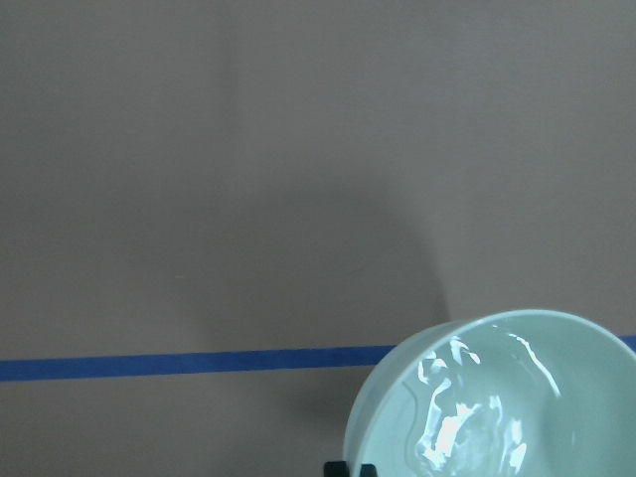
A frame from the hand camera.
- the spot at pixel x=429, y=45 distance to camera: 23.9 centimeters.
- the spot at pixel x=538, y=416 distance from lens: 20.4 centimeters.
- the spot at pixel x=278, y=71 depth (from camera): 22.9 centimeters.
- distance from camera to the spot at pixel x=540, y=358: 19.9 centimeters.
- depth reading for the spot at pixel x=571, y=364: 19.3 centimeters.
